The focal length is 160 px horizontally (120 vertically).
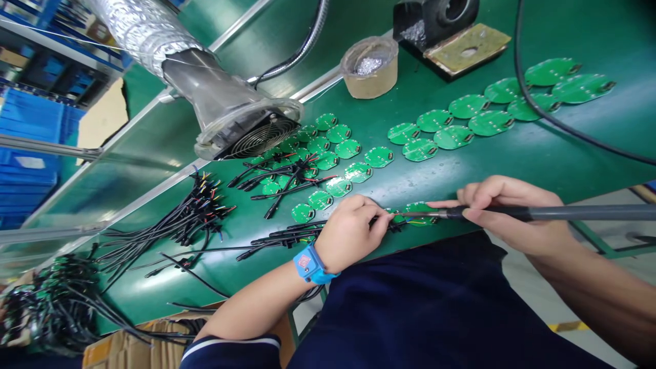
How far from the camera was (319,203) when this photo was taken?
0.278m

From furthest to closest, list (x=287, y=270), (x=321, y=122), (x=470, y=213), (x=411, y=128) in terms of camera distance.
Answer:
1. (x=321, y=122)
2. (x=411, y=128)
3. (x=287, y=270)
4. (x=470, y=213)

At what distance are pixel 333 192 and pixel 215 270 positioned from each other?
0.349 m

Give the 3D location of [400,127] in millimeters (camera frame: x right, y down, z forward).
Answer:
(107, -123, 248)

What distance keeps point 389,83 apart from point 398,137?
4.59 inches

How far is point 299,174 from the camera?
11.09 inches

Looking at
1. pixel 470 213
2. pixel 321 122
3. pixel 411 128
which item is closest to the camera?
pixel 470 213

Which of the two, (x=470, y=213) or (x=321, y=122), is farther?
(x=321, y=122)

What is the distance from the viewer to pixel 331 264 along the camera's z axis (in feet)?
0.571

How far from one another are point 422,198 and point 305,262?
188 millimetres

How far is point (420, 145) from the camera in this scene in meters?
0.235

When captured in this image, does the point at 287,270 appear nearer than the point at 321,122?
Yes

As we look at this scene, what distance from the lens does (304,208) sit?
11.27 inches

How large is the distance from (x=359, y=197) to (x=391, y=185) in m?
0.067

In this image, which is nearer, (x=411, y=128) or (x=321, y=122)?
(x=411, y=128)

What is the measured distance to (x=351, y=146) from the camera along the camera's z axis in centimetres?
27.3

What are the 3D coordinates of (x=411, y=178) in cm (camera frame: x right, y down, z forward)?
(11.8, -1.8, 23.5)

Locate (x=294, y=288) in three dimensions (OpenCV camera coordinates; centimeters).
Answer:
(-4.3, 15.8, 19.2)

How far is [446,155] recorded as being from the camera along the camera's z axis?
0.224 m

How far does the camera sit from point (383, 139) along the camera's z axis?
0.843 ft

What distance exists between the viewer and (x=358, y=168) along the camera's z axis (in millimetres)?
263

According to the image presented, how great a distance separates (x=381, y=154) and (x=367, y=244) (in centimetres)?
17.3

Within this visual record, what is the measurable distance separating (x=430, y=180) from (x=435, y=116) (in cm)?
12.3
